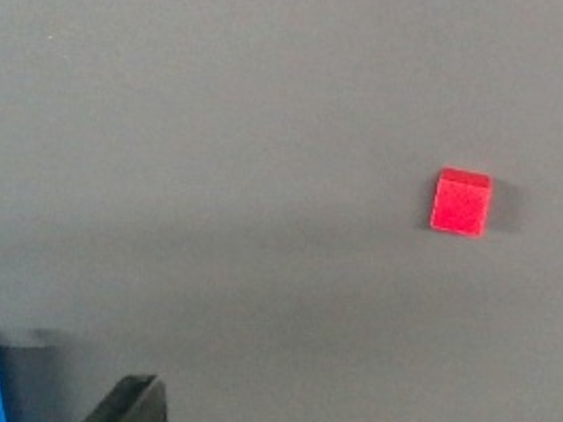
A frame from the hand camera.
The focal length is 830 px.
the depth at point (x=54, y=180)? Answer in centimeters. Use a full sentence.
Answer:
Looking through the camera, point (x=54, y=180) is about 66.1 centimeters away.
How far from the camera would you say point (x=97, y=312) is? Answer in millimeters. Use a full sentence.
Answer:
Measured from the camera, point (x=97, y=312) is 682 millimeters away.
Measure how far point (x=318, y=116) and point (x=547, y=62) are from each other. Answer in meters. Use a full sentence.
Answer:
Point (x=547, y=62) lies at a distance from point (x=318, y=116) of about 0.167 meters.
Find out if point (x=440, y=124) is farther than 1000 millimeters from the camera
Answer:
nope
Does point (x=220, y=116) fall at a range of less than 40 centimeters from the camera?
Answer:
nope
